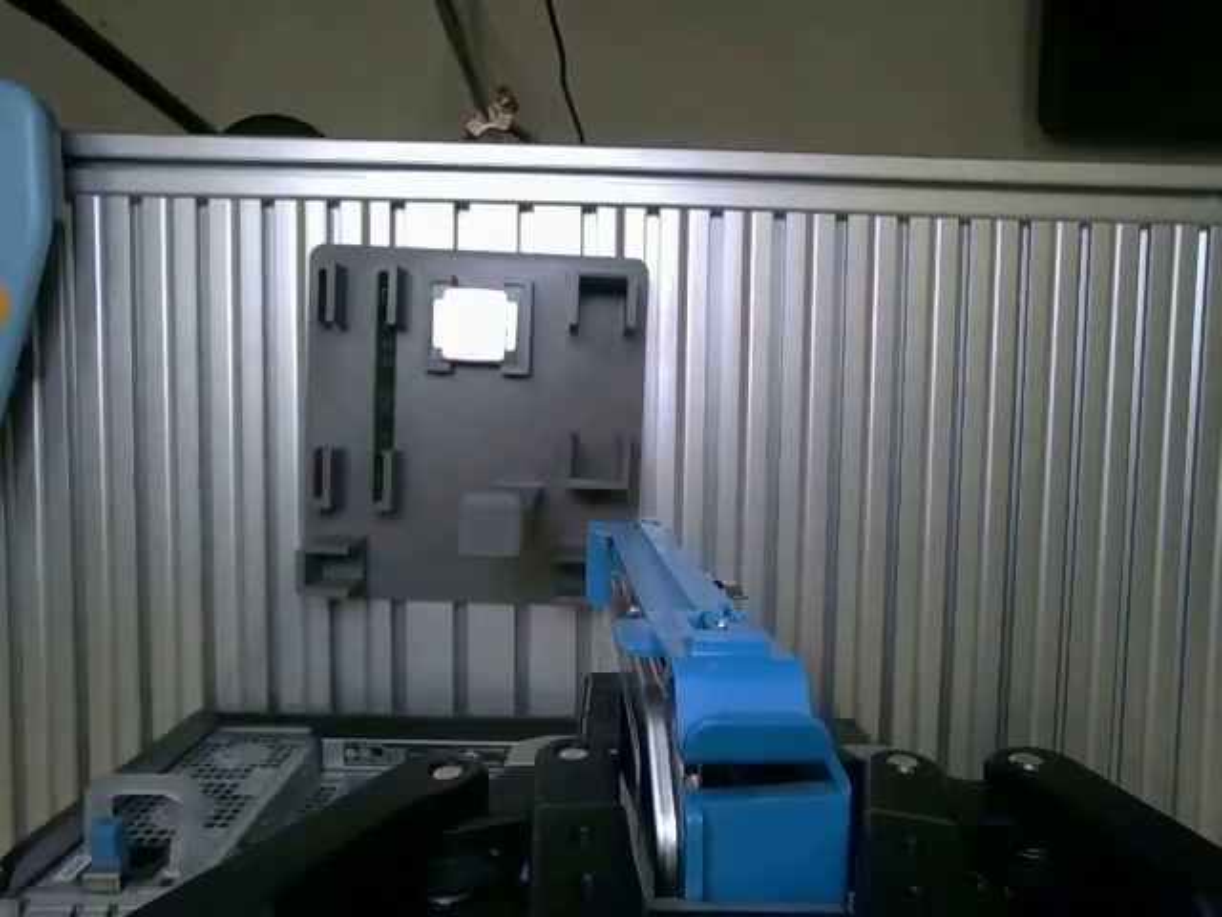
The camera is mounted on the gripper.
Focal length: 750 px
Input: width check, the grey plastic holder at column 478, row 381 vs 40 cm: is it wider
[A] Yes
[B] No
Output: B
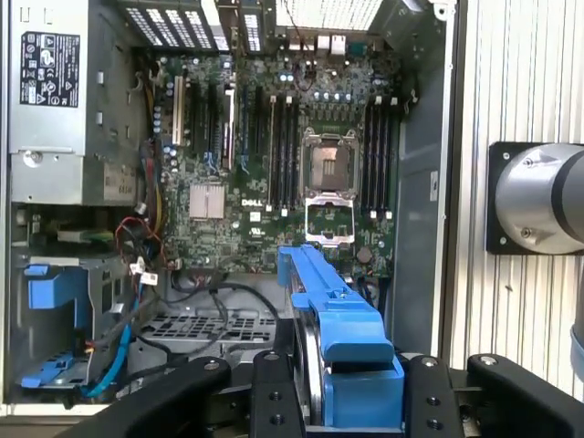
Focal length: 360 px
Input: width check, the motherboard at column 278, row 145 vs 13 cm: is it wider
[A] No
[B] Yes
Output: B
